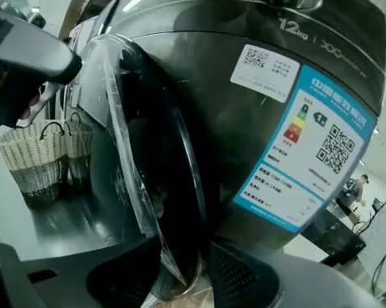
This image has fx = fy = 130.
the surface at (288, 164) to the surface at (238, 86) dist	2.4 inches
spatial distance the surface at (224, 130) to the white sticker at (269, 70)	2.0 inches
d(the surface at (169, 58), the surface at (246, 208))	5.7 inches
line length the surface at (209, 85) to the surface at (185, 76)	0.9 inches
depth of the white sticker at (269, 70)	2.8 inches
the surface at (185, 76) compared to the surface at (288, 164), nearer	the surface at (288, 164)
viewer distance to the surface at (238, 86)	3.2 inches
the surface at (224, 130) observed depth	3.5 inches
